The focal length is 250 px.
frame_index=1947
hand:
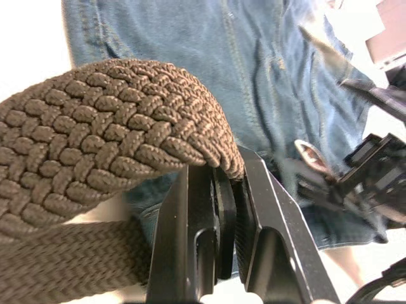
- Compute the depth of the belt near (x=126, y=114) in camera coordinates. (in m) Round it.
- 0.06 m.
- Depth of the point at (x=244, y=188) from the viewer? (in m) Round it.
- 0.07 m.
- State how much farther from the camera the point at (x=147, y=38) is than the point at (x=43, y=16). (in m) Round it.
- 0.04 m.
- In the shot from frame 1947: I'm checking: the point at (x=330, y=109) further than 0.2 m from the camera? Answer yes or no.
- Yes.
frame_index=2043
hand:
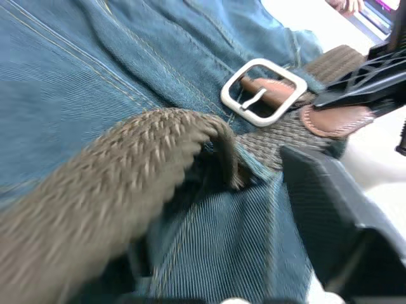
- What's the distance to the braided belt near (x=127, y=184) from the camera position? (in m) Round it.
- 0.08 m.
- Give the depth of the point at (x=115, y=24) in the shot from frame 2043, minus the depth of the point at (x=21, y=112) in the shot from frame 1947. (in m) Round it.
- 0.11 m.
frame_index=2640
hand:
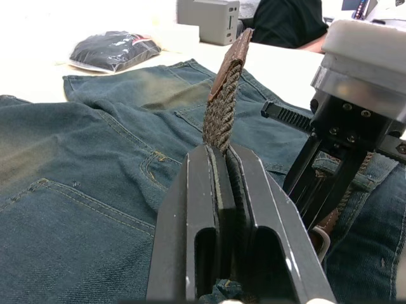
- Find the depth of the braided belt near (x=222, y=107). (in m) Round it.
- 0.10 m.
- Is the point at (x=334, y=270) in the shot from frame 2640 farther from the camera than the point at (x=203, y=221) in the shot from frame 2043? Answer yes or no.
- Yes.
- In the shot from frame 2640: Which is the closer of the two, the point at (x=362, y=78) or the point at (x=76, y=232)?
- The point at (x=362, y=78).
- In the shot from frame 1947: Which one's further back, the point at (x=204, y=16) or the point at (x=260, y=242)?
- The point at (x=204, y=16).
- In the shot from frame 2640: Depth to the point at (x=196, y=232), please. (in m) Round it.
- 0.06 m.
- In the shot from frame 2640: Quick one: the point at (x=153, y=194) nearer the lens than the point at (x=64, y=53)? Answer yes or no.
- Yes.
